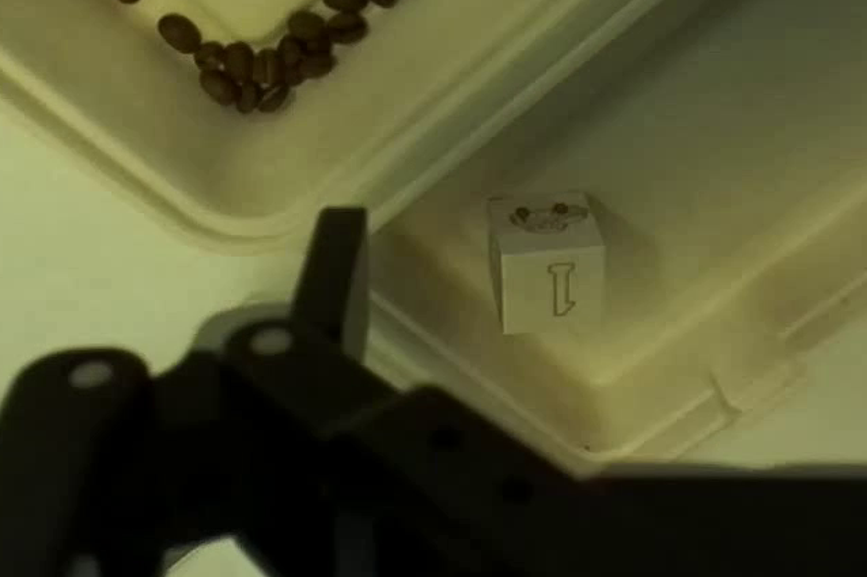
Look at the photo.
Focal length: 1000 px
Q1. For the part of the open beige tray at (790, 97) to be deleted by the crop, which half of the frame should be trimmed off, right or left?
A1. Right

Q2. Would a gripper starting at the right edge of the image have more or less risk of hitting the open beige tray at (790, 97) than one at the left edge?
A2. More

